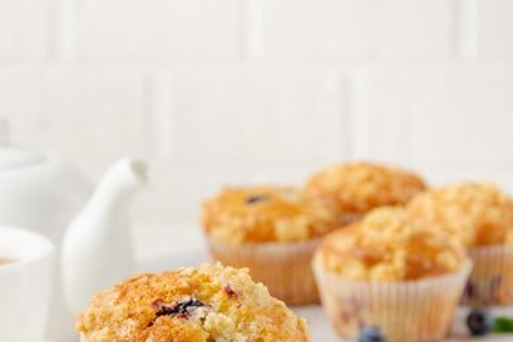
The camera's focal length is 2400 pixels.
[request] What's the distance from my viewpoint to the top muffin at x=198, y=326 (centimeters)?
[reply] 73.9
